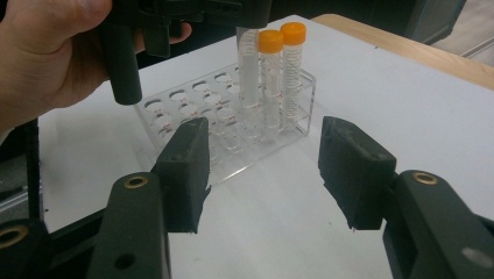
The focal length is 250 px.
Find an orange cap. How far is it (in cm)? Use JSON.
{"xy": [294, 29], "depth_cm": 19.9}
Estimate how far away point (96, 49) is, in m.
0.201
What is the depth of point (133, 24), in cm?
14.7
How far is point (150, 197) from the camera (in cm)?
6.4
